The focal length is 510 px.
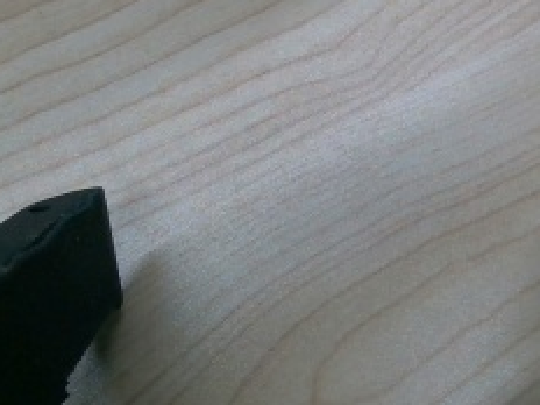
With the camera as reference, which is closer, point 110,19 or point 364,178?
point 364,178

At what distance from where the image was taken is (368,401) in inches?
3.50

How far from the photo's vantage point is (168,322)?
0.325 ft

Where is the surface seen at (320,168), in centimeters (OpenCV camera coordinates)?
(1.1, -0.7, 10.8)

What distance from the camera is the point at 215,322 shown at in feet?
0.32

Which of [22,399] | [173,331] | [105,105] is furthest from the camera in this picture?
[105,105]

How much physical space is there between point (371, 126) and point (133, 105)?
0.05m

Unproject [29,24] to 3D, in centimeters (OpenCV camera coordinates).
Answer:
(-5.7, -4.3, 13.0)

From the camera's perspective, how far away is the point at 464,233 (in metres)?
0.10

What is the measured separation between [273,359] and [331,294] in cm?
1.6

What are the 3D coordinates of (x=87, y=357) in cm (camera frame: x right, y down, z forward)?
(-3.4, 2.9, 9.8)

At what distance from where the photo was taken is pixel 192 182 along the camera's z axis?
0.11 m

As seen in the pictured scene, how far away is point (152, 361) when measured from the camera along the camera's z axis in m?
0.10

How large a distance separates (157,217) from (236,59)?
42 mm

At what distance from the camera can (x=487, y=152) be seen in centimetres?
10.5

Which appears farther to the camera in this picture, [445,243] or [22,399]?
[445,243]

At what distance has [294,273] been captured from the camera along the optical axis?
100mm

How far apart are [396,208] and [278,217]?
0.03 meters

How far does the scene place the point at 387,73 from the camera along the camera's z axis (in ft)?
0.38

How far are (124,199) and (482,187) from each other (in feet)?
0.25

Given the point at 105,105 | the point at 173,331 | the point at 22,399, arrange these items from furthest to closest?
the point at 105,105 > the point at 173,331 > the point at 22,399

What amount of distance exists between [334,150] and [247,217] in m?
0.02
